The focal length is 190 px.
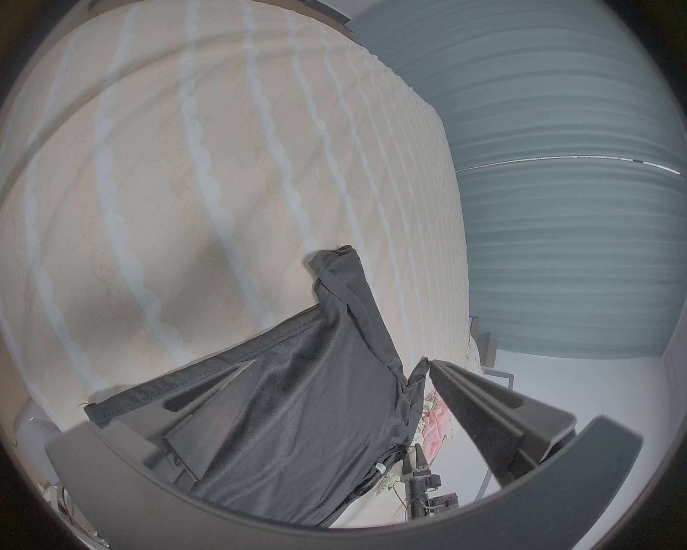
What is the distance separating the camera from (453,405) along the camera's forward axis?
63 millimetres

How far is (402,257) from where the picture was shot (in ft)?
1.143

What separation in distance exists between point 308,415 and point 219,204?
0.243 m

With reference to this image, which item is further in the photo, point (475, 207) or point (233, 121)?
point (475, 207)

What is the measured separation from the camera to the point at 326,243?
210mm

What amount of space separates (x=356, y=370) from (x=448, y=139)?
149.7 centimetres

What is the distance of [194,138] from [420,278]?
457mm

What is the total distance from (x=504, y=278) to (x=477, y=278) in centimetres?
22.7

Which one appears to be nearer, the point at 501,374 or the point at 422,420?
the point at 422,420

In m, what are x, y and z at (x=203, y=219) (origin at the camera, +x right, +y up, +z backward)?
(-0.106, 0.042, -0.119)

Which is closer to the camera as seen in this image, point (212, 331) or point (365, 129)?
point (212, 331)

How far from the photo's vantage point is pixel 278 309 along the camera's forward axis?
169 mm

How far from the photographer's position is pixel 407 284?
36.6cm

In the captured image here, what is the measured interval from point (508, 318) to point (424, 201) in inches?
65.96

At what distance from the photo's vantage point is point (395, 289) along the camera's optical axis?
1.087 ft

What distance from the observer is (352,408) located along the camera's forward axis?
0.822ft

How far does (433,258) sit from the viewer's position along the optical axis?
19.63 inches

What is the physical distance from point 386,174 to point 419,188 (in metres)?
0.167

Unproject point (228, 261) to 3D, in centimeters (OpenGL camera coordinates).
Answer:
(-9.2, 1.0, -13.5)

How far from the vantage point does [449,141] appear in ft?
3.310

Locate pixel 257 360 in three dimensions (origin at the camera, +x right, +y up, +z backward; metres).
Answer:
(-0.076, -0.077, -0.150)

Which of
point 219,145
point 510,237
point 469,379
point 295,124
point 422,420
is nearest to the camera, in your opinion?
point 469,379

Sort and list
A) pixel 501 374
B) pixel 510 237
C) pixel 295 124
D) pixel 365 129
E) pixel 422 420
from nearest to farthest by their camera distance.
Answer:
1. pixel 295 124
2. pixel 365 129
3. pixel 422 420
4. pixel 510 237
5. pixel 501 374
